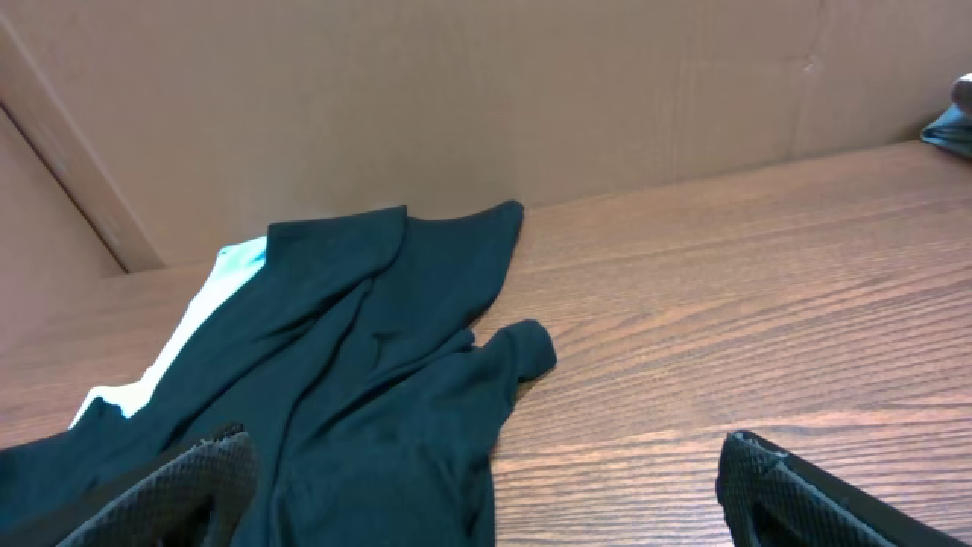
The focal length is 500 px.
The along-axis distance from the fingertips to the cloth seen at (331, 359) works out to 0.22 m.
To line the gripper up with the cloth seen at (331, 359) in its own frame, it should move 0.11 m to the left and 0.14 m down.
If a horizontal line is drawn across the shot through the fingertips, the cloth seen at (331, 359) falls above it.
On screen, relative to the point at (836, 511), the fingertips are higher.
